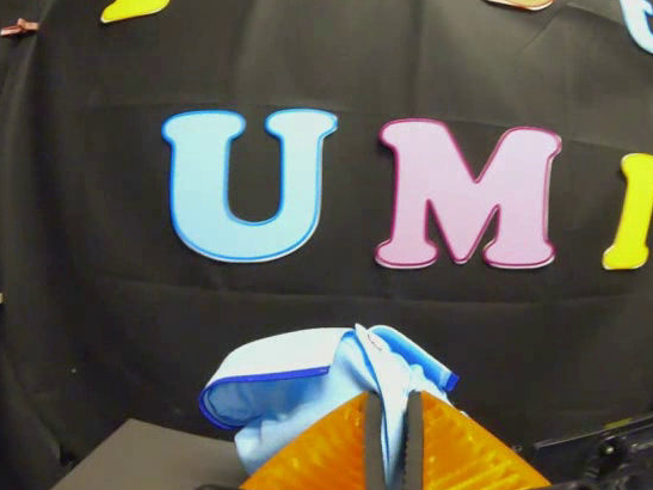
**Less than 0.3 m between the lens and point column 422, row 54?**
no

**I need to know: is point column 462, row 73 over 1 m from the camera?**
no

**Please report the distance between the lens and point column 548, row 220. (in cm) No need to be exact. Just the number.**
66

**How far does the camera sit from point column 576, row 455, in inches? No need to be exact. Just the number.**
11

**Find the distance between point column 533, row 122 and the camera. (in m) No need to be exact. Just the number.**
0.64

